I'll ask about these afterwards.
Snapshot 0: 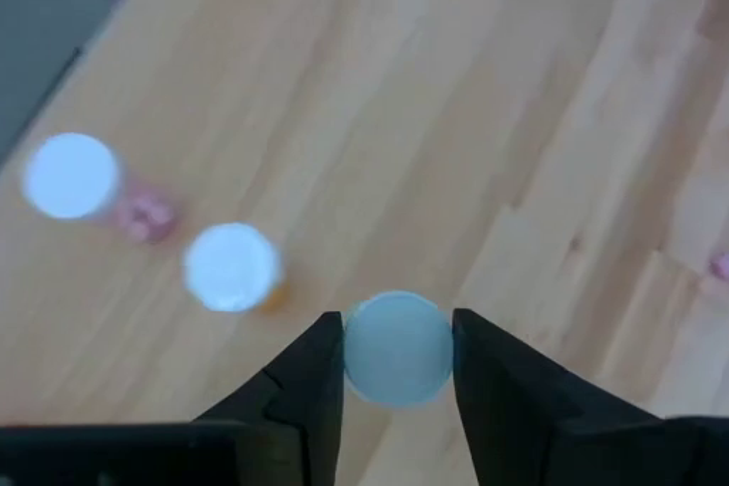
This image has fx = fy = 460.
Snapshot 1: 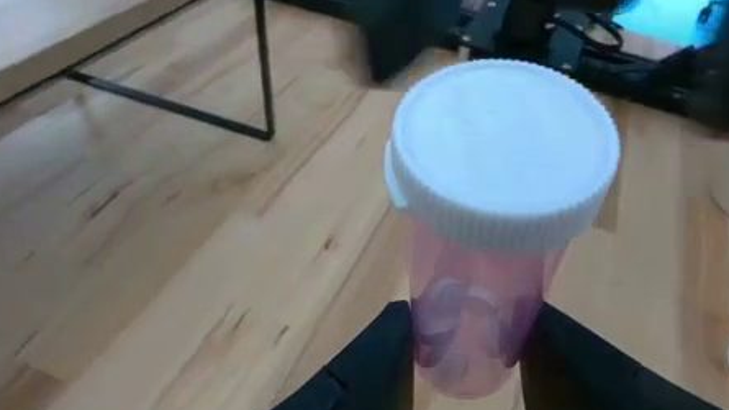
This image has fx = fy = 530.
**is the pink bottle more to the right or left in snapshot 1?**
right

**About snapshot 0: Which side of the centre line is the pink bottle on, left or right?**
left

